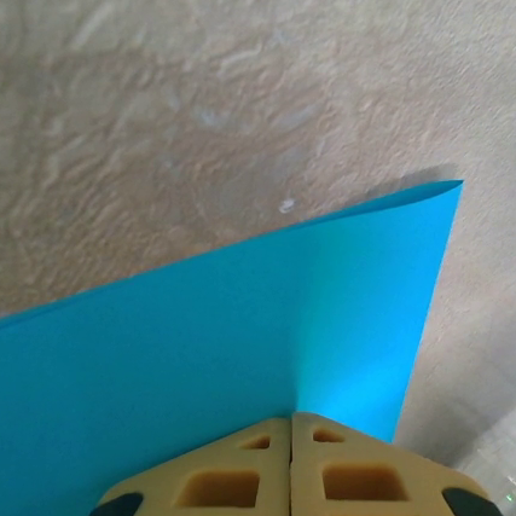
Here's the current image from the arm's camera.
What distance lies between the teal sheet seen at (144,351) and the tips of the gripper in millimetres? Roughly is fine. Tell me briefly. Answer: About 44 millimeters from the teal sheet seen at (144,351).
